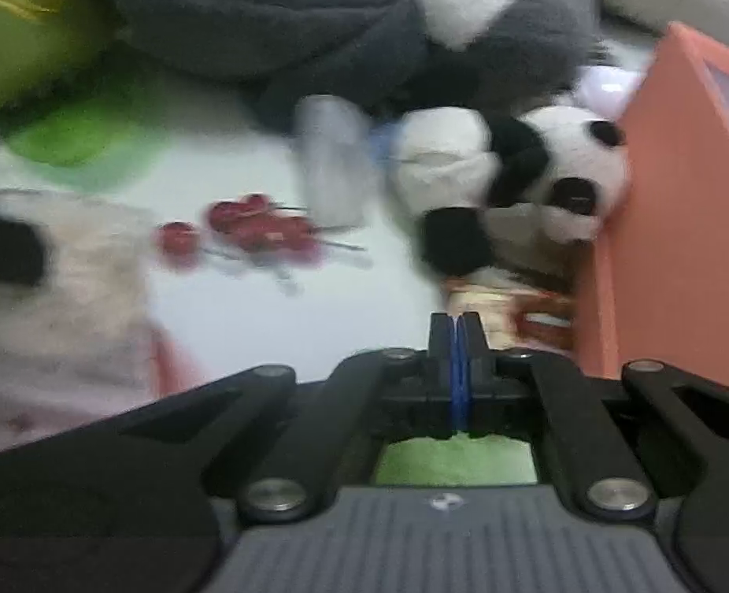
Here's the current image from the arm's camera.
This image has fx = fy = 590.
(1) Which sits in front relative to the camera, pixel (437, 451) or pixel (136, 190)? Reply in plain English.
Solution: In the comparison between pixel (437, 451) and pixel (136, 190), the closer to the camera is pixel (437, 451).
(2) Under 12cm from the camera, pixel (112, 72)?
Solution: no
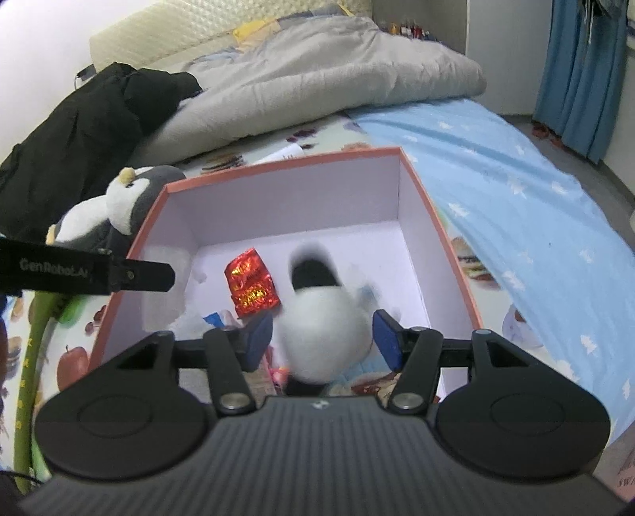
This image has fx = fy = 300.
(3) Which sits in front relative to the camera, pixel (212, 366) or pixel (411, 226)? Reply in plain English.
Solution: In the comparison between pixel (212, 366) and pixel (411, 226), the closer to the camera is pixel (212, 366).
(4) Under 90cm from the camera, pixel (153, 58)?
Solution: no
